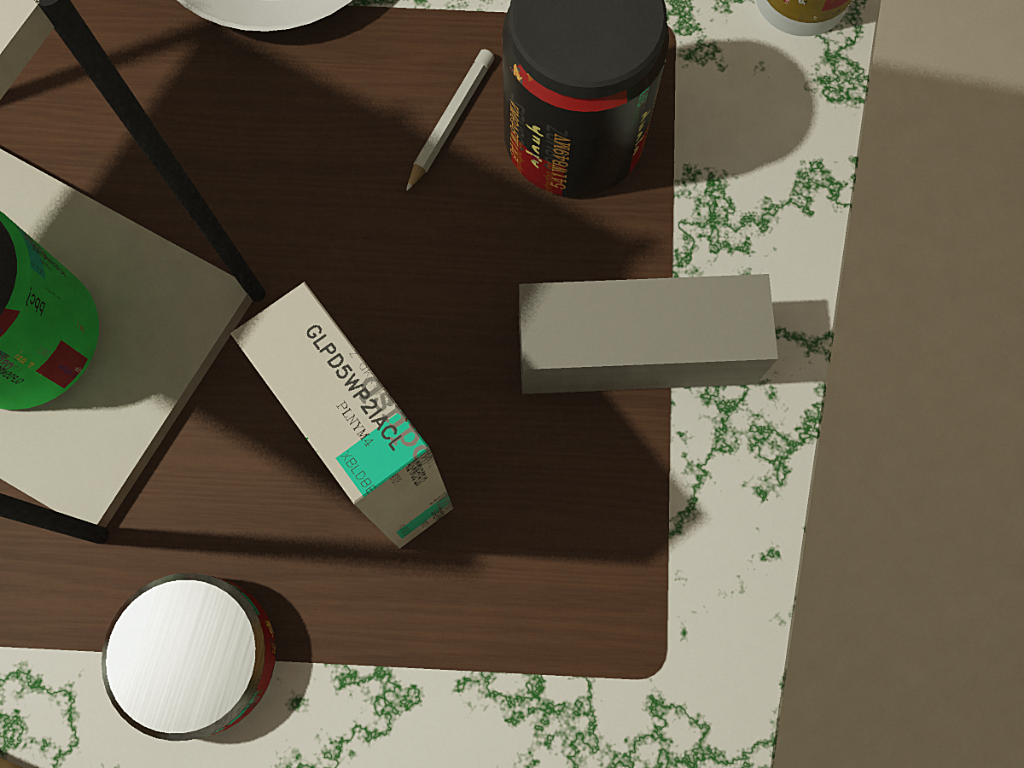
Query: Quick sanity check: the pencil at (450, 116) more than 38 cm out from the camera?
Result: Yes
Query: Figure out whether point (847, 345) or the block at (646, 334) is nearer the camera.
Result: The block at (646, 334)
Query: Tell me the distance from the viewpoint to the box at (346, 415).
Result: 44.4 cm
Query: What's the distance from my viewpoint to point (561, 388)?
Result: 62.4 cm
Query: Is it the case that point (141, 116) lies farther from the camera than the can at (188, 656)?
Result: No
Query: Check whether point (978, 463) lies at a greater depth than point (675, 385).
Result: Yes
